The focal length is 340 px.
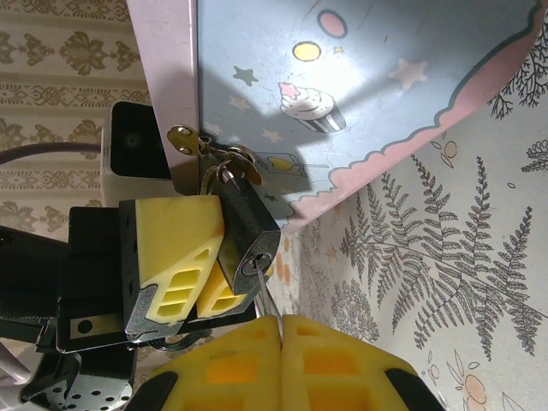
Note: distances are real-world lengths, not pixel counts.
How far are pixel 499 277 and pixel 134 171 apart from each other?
0.178 meters

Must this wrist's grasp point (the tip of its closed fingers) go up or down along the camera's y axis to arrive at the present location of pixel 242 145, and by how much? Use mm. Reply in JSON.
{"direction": "up", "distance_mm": 56}

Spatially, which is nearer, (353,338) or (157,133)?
(353,338)

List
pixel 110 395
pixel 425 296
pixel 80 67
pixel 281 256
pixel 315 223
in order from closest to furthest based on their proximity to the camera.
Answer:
pixel 425 296
pixel 110 395
pixel 315 223
pixel 281 256
pixel 80 67

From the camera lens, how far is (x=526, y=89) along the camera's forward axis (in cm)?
11.1

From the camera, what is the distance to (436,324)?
0.157m

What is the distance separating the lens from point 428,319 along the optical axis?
16.2cm

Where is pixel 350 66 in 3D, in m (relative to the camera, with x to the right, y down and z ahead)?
(0.016, -0.031, 0.074)

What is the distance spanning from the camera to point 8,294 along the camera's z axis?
7.41 inches

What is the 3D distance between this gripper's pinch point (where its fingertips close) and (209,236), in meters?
0.042

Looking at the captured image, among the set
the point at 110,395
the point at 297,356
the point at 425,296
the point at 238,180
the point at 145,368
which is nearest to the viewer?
the point at 297,356

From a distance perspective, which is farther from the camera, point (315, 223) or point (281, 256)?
point (281, 256)

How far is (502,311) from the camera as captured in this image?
12.2 centimetres

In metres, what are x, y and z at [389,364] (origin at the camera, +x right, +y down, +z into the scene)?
(0.022, 0.031, 0.065)

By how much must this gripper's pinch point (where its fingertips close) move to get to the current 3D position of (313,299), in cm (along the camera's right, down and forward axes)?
(3.5, 5.6, 23.4)

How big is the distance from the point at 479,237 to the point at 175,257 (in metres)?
0.117

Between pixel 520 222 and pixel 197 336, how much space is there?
0.153 m

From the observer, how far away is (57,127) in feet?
1.863

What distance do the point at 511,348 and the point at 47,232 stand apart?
690 mm

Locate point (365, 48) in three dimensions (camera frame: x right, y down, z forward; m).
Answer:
(0.018, -0.033, 0.069)

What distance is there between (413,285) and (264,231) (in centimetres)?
10.9

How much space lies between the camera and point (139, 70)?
1.898 ft

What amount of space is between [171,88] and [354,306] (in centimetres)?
20.2

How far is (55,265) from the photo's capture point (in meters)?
0.206

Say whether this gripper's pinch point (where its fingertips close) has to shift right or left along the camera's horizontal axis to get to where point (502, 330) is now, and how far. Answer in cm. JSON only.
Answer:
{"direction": "right", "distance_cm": 8.2}

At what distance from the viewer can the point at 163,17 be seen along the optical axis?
0.073 meters
